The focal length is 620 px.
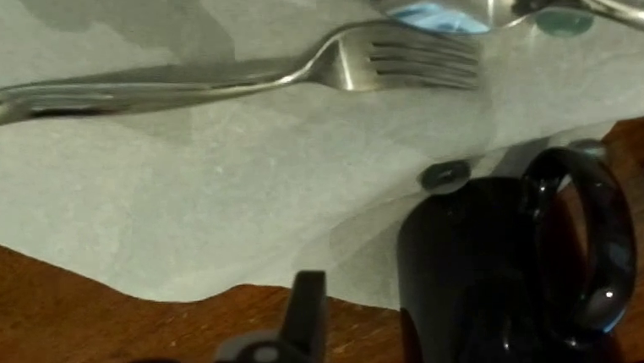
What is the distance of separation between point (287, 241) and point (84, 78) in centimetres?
10.6

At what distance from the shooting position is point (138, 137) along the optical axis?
250 mm

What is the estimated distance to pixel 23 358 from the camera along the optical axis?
0.354m

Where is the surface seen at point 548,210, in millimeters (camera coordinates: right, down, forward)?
(88, 11, 234)

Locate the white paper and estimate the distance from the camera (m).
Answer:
(150,214), 0.276 m

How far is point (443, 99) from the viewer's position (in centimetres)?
22.6

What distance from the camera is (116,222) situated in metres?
0.280

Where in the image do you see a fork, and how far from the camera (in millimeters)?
[167, 95], 234 millimeters

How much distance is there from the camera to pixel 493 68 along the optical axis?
0.703 feet

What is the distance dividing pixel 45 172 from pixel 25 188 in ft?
0.045

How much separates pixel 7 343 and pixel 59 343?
1.09 inches

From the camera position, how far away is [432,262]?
9.50 inches

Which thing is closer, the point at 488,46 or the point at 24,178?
the point at 488,46

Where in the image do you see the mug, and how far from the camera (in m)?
(463, 281), 0.223 m

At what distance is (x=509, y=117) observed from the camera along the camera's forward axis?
22.9 cm

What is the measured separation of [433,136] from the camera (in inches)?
9.36

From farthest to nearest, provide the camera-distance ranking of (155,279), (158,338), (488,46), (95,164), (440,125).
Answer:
(158,338), (155,279), (95,164), (440,125), (488,46)

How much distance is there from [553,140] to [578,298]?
7.0 centimetres

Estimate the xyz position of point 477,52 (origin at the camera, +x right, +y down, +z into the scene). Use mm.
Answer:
(53, -43, 210)

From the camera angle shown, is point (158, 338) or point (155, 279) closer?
point (155, 279)
